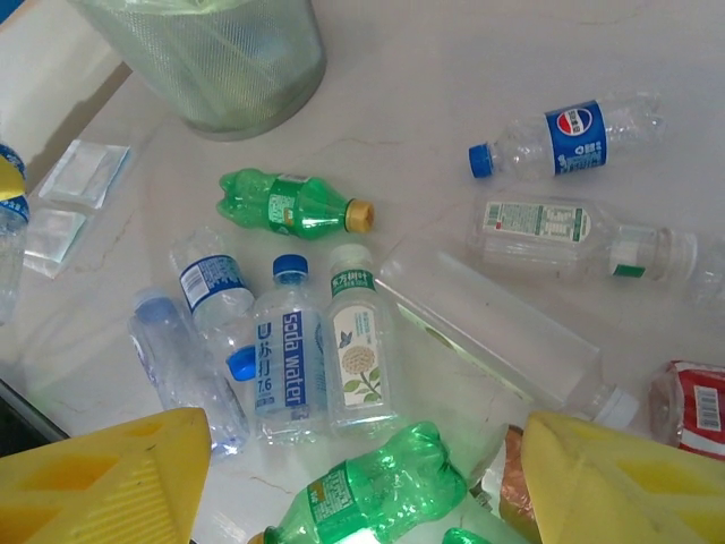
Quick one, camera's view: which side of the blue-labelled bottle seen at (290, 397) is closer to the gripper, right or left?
Right.

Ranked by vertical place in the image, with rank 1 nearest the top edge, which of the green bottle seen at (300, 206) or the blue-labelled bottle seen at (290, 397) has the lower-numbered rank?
The green bottle.

